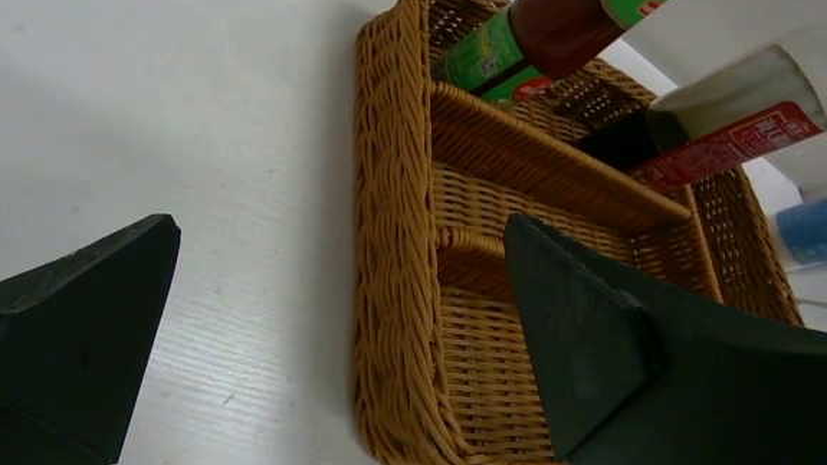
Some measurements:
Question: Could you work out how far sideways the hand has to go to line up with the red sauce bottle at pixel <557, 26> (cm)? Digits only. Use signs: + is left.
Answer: -10.9

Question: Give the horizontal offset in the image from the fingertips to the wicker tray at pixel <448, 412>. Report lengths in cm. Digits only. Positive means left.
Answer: -4.0

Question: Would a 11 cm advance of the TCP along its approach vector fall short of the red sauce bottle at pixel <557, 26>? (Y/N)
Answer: Y

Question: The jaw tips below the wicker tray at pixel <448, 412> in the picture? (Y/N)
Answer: N

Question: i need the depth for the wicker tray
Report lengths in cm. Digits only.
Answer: 21.4

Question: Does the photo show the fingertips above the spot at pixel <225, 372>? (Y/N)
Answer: Y

